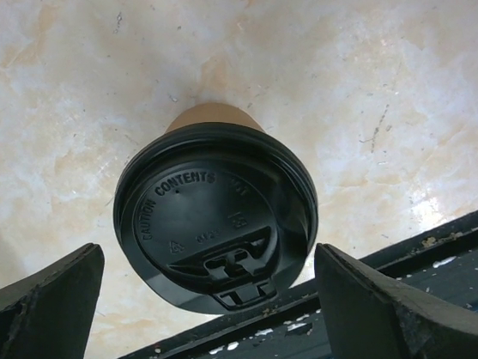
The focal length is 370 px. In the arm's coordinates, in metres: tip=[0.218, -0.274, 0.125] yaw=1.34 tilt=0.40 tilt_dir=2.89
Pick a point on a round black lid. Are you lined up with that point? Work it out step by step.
Round black lid: pixel (215, 206)
Going straight down, the gripper lands at: (207, 248)
Error right in the image: about 0.004 m
Error up in the image: about 0.019 m
Image right, in the arm's axes = (cos(yaw), sin(yaw)) = (cos(1.34), sin(1.34)) = (0.229, 0.973)
Image up, in the arm's axes = (-sin(yaw), cos(yaw)) = (-0.973, 0.229)
Move = error right * image right + error up * image up = 0.004 * (0.229, 0.973) + 0.019 * (-0.973, 0.229) = (-0.018, 0.008) m
Goal = tip + move = (0.218, -0.274) + (-0.018, 0.008) = (0.200, -0.266) m
Length of the move = sqrt((-0.018)^2 + 0.008^2) = 0.01970 m
Lined up (within 0.02 m)? 0.01970 < 0.02, so yes
